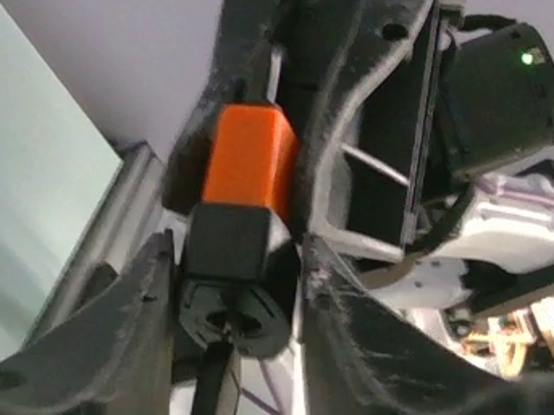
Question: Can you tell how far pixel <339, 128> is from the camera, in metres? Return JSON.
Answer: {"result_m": 0.162}

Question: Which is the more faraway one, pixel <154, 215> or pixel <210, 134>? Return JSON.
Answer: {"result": "pixel <154, 215>"}

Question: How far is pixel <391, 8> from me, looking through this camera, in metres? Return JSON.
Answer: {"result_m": 0.201}

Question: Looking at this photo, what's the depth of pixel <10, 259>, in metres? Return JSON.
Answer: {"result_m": 0.569}

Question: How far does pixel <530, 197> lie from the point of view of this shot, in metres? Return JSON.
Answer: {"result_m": 0.483}

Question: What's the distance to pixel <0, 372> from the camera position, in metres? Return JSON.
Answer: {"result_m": 0.076}

